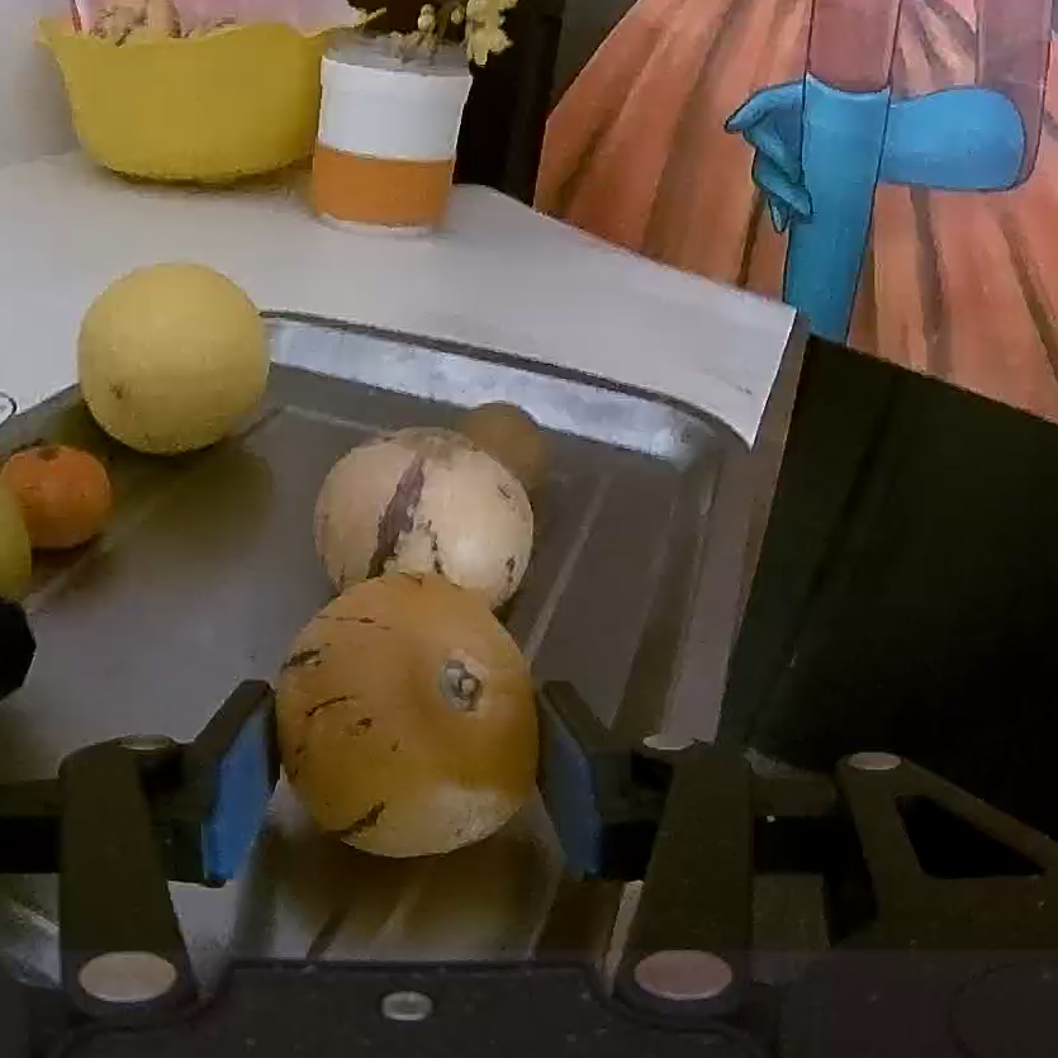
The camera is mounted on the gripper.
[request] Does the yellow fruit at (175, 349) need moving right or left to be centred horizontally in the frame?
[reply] right
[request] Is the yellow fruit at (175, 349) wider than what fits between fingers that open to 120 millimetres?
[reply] No
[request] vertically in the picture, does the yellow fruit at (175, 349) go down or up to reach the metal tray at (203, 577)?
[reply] down
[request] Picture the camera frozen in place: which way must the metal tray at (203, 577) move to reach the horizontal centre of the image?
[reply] right
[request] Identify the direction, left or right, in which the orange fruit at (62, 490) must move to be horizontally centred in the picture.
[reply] right
